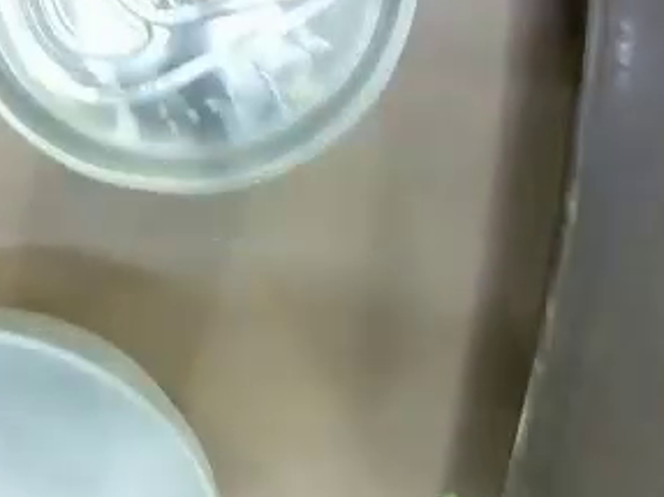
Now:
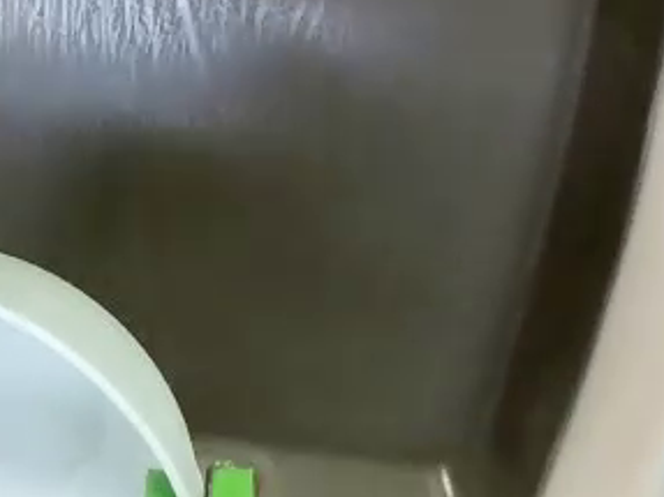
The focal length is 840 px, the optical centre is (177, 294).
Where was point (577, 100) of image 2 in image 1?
out of view
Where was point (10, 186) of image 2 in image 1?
out of view
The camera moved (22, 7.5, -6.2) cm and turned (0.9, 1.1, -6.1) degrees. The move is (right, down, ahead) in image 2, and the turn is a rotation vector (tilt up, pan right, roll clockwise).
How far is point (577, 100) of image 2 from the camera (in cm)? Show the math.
Match in image 1: out of view, so can't triangulate
Estimated depth ≈ 25.3 cm
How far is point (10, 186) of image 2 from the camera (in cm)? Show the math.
Match in image 1: out of view, so can't triangulate
Estimated depth ≈ 27.8 cm
